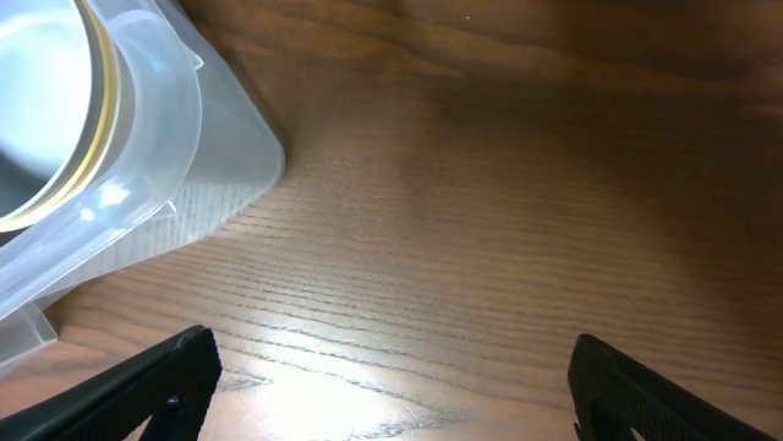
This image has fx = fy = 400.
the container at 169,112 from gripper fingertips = 7.5cm
